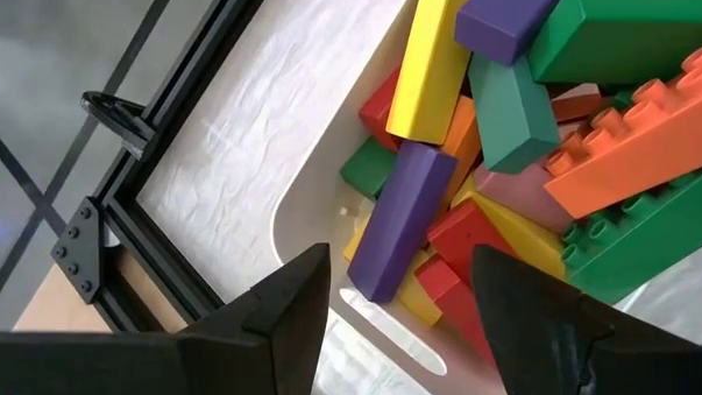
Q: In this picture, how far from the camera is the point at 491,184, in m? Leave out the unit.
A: 0.163
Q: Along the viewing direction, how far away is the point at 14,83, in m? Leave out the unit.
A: 1.778
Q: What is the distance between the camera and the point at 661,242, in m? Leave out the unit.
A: 0.128
